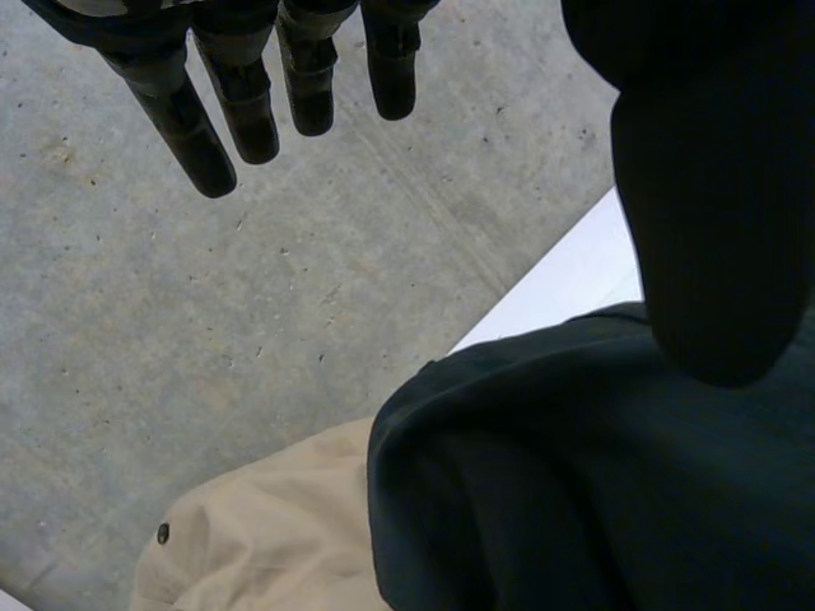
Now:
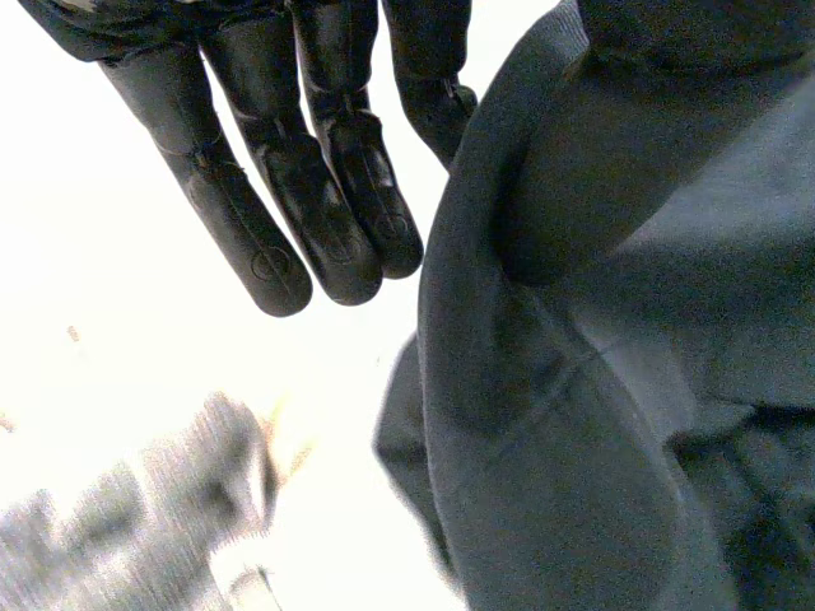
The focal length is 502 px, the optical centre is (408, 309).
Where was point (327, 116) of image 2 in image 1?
moved
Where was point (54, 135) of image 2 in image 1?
[109, 284]
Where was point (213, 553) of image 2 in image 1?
out of view
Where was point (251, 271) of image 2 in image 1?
moved
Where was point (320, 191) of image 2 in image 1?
moved
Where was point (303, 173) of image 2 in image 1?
moved
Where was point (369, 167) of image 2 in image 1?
moved
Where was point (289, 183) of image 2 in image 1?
moved
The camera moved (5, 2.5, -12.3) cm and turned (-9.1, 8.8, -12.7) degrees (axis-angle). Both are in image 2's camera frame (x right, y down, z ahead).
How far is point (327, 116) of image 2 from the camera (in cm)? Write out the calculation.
Same point in image 1: it moved, so can't triangulate
Depth by eye ≈ 13.9 cm
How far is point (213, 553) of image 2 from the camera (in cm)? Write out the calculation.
Same point in image 1: out of view, so can't triangulate
Depth by eye ≈ 28.0 cm
